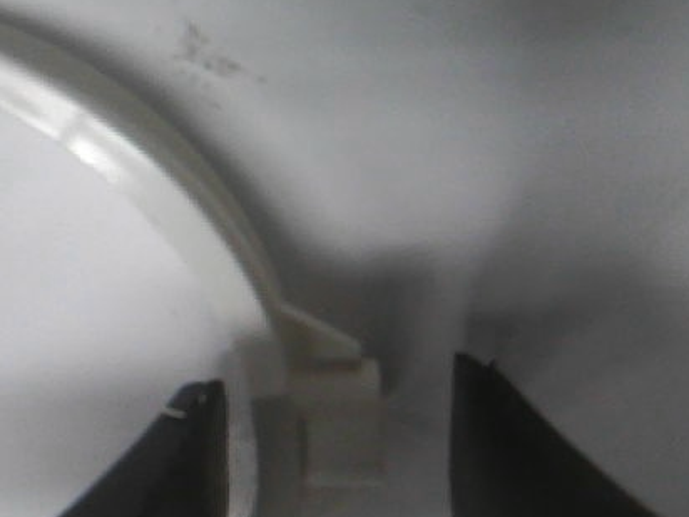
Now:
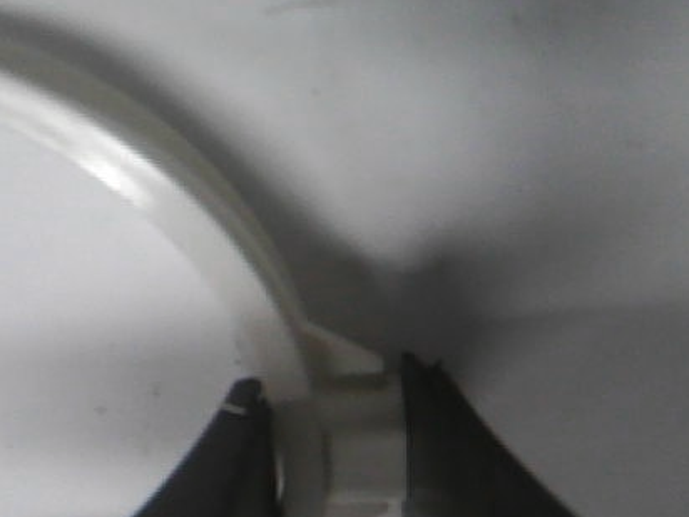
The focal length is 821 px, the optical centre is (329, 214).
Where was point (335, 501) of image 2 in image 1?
moved
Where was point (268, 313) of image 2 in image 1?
moved
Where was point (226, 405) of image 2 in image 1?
on the gripper
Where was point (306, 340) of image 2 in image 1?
moved
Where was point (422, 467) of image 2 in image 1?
on the gripper
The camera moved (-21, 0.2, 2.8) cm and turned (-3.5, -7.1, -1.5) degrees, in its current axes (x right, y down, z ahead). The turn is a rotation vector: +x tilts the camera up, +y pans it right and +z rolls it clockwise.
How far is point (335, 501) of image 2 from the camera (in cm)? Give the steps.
Match in image 1: it moved, so can't triangulate
Depth by eye ≈ 11.5 cm
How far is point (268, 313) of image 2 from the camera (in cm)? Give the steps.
Match in image 1: it moved, so can't triangulate
Depth by eye ≈ 10.7 cm
